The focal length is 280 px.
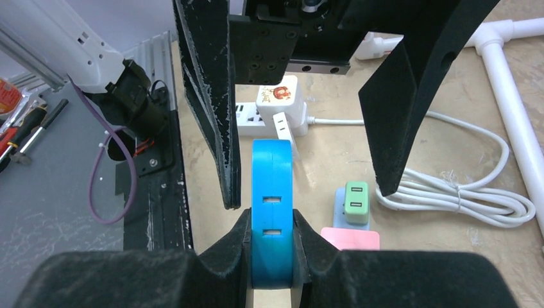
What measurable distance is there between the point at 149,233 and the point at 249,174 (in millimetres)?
180

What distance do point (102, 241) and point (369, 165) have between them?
0.43 meters

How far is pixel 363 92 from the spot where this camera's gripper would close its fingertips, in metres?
0.10

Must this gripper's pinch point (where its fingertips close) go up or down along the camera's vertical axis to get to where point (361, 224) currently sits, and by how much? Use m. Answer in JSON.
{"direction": "down", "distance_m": 0.054}

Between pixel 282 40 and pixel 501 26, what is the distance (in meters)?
0.46

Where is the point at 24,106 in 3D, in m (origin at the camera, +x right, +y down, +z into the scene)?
(-0.605, -0.124, 0.659)

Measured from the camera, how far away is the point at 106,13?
619 millimetres

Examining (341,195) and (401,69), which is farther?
(341,195)

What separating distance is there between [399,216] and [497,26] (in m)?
0.34

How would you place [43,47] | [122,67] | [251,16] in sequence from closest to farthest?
1. [251,16]
2. [43,47]
3. [122,67]

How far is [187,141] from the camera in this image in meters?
0.51

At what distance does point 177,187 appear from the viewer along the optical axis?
46.5 cm

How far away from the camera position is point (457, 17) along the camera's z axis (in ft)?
0.40

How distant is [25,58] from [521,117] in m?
0.93

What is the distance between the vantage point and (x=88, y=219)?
47.0cm

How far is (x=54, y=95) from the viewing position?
2.204 feet

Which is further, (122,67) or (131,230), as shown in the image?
(131,230)

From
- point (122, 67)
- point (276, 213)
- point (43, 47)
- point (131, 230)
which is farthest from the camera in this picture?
point (131, 230)

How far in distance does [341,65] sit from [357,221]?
0.667 feet

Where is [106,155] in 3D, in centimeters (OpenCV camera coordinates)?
(-32.8, -0.5, 53.3)

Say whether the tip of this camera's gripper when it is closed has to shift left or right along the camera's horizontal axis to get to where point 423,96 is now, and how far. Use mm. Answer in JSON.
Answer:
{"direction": "right", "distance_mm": 77}

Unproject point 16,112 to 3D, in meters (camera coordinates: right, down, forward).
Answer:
(-0.615, -0.107, 0.650)

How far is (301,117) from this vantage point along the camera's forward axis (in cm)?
42.6

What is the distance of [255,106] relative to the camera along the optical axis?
0.47m

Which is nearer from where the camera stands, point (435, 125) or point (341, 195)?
point (341, 195)

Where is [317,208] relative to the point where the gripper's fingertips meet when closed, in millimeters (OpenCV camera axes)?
(59, 45, 246)

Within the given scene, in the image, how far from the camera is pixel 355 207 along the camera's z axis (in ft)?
1.01
